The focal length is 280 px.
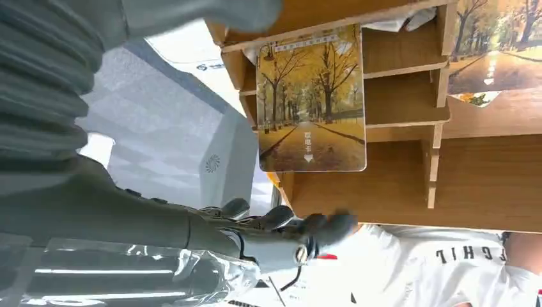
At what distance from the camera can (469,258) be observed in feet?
2.30

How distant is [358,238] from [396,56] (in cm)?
65.3

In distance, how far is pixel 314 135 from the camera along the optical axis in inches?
5.59

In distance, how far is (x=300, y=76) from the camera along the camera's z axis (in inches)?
5.67

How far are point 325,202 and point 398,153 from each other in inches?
2.84

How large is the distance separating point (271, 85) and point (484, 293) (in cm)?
83.5

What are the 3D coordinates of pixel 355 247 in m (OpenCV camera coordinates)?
(0.218, 0.238, 0.713)

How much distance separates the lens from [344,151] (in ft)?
0.45

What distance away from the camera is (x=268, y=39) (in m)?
0.14

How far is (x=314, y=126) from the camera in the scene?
14.2cm

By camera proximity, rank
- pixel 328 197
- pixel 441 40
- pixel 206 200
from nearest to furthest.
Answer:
1. pixel 441 40
2. pixel 328 197
3. pixel 206 200

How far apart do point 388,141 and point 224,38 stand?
6.24 inches

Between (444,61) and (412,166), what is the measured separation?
0.11 m

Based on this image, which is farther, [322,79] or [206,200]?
[206,200]

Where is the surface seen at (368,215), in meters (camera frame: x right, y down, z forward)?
(0.075, 0.047, 0.212)

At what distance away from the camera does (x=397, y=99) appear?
0.15 m

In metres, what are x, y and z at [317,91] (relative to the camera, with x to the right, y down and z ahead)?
(0.023, -0.033, 0.140)

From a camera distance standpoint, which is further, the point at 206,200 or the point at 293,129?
the point at 206,200

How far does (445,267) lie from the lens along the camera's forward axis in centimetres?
68.8

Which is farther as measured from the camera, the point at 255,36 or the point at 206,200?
the point at 206,200

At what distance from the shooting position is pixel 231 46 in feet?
0.48

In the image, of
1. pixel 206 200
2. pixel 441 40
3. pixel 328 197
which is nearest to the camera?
pixel 441 40
